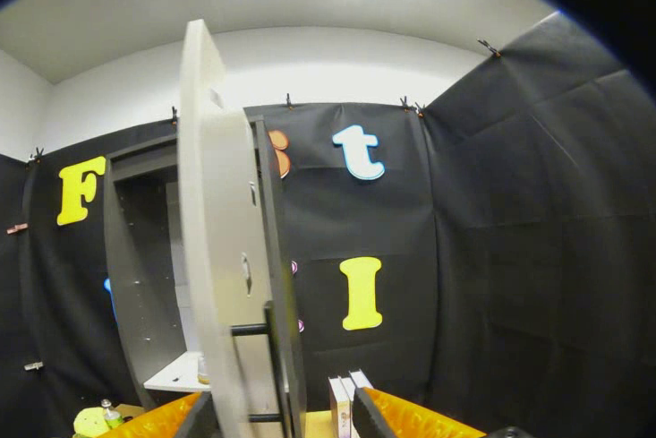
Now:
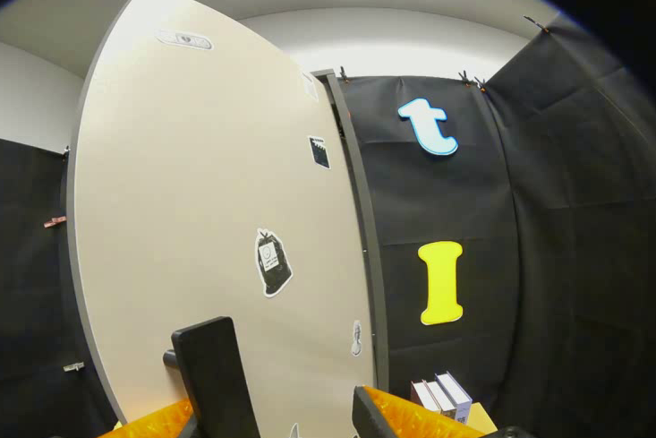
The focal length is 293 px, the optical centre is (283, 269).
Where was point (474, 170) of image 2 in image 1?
[400, 193]
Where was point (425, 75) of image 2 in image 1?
[366, 102]
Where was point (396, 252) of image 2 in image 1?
[320, 266]
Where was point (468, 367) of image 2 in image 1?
[390, 368]
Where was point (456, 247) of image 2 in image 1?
[376, 262]
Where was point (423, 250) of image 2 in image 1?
[345, 264]
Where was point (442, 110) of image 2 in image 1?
[375, 136]
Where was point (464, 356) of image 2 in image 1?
[388, 358]
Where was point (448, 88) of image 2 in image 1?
[386, 114]
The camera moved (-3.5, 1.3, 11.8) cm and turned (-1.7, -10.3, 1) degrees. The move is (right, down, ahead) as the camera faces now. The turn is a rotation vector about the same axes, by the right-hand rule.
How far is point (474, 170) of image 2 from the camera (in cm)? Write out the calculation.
In image 1: (400, 193)
Lens distortion: too large to triangulate
Depth by eye ~ 71.5 cm
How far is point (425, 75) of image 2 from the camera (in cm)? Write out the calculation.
In image 1: (366, 102)
Lens distortion: too large to triangulate
Depth by eye ~ 74.3 cm
